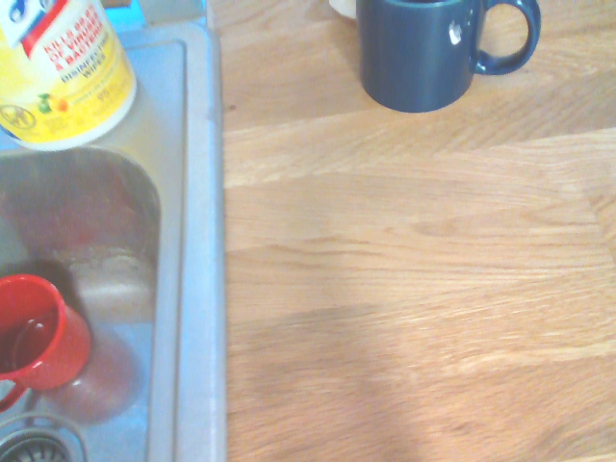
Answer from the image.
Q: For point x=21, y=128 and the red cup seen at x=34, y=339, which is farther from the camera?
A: red cup seen at x=34, y=339
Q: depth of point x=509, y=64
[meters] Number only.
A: 0.397
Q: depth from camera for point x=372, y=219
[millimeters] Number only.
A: 372
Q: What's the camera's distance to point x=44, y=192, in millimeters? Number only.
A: 461
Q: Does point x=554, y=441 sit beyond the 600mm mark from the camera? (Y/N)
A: N
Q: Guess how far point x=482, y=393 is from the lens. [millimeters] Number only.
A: 311
